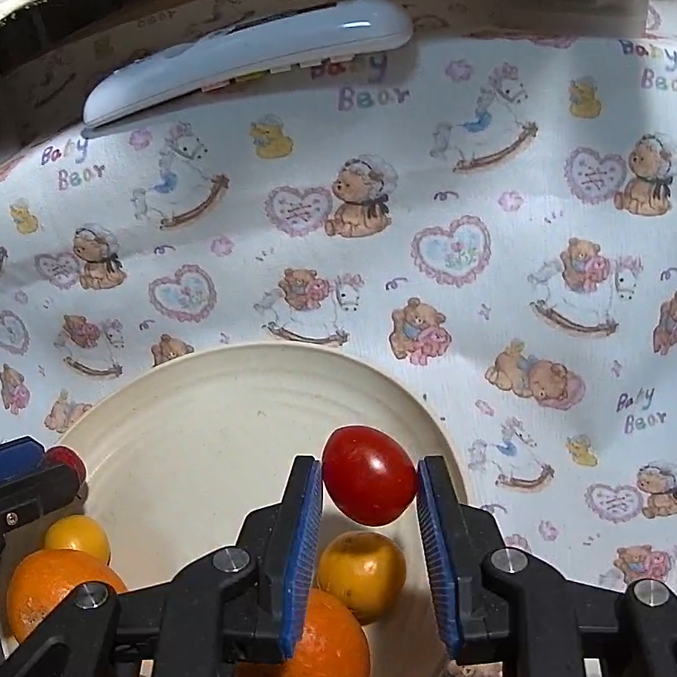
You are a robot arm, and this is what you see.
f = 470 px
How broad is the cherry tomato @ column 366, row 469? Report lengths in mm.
27 mm.
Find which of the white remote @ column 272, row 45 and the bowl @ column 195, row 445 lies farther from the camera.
The bowl.
